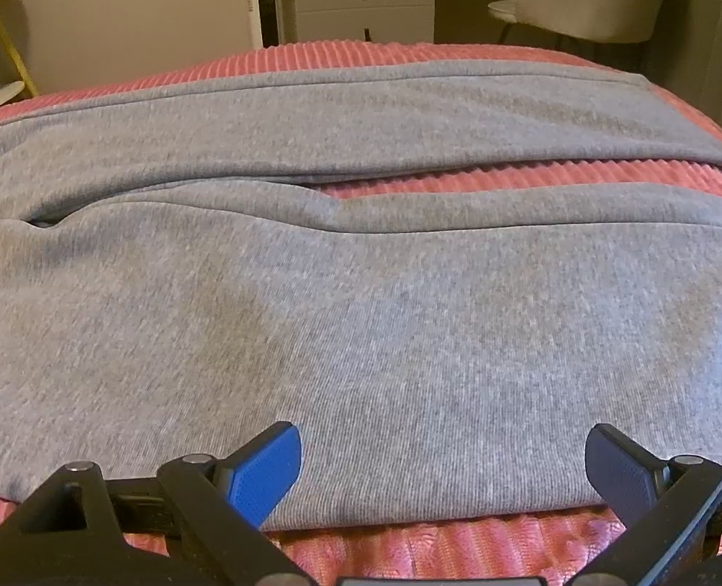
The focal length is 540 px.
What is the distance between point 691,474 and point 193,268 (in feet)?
0.909

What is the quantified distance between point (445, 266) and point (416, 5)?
134.9cm

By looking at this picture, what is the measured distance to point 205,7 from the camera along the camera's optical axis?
1685mm

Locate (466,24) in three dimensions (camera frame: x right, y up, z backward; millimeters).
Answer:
(292, 813, -1443)

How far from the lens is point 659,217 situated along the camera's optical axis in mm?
313

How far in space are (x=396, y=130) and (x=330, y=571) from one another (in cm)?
35.1

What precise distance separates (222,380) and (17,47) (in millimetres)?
2185

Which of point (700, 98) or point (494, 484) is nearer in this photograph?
point (494, 484)

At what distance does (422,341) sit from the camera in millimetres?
245

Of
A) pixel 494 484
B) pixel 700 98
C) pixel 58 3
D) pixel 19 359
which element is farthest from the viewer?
pixel 58 3

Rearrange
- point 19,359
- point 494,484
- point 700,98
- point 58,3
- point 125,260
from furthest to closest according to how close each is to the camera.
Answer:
1. point 58,3
2. point 700,98
3. point 125,260
4. point 19,359
5. point 494,484

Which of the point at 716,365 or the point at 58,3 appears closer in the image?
the point at 716,365

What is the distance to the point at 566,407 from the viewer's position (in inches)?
8.16

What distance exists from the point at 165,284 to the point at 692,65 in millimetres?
1581

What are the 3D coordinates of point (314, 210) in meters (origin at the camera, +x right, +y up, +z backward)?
(-0.030, 0.051, -0.330)

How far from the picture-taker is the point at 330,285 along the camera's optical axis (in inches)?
11.25

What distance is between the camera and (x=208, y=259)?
0.303 metres

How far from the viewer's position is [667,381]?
213 mm

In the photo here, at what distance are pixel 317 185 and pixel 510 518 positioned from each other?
270mm

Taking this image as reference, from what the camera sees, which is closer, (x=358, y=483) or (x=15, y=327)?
(x=358, y=483)

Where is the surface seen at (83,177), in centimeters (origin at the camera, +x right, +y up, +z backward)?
(-21.1, 8.5, -35.7)

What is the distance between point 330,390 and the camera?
22.0cm

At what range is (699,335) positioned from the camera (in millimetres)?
232
